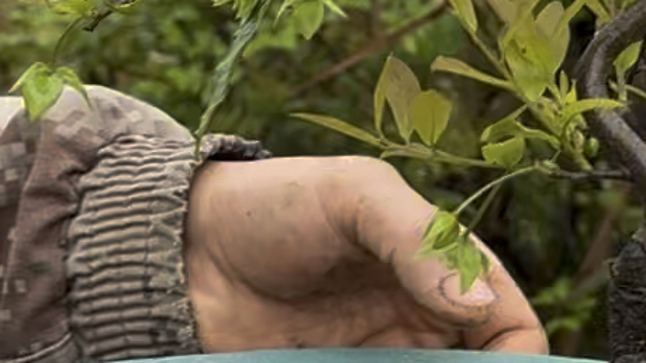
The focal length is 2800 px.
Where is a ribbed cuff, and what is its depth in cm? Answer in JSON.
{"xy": [138, 246], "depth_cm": 98.5}
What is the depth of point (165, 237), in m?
0.986
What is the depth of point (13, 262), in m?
0.999
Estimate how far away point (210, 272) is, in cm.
100.5
